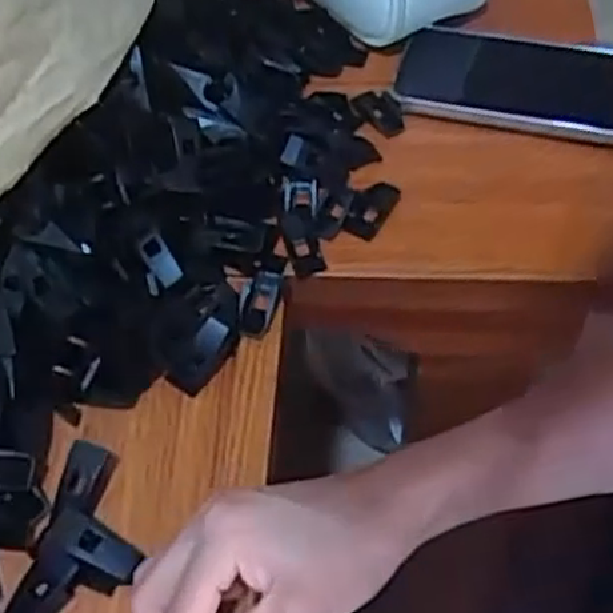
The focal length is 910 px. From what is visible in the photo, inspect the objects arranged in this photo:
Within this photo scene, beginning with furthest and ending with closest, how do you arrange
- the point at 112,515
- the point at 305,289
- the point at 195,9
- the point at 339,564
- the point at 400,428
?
the point at 400,428
the point at 195,9
the point at 305,289
the point at 112,515
the point at 339,564

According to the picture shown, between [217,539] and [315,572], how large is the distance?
0.04 m

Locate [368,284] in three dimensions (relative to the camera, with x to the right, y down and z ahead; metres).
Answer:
(0.035, -0.013, 0.511)

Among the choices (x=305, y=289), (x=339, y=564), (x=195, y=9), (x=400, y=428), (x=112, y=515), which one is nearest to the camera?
(x=339, y=564)

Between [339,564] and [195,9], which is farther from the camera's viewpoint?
[195,9]

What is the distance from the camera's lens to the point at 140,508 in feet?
1.40

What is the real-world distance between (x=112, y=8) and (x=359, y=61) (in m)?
0.19

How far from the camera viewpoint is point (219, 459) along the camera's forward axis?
43.8cm

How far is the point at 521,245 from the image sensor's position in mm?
519

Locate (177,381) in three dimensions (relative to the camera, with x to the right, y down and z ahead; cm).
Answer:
(-6.4, 3.7, 46.3)

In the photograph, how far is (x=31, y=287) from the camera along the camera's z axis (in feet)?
1.48

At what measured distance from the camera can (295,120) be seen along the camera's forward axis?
0.54 m

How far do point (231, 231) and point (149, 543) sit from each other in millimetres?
170

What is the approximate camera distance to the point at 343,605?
36.3 cm

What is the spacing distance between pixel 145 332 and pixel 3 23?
161 mm

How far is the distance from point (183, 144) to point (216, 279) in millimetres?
79

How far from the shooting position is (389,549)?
36.3 cm

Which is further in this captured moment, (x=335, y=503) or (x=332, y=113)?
(x=332, y=113)

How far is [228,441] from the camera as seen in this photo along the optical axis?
0.44 m

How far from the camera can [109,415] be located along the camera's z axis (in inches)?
18.13

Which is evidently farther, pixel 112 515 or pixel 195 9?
pixel 195 9

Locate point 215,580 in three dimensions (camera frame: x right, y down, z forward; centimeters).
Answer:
(-3.5, 10.4, 36.0)

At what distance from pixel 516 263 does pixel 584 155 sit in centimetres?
9.3
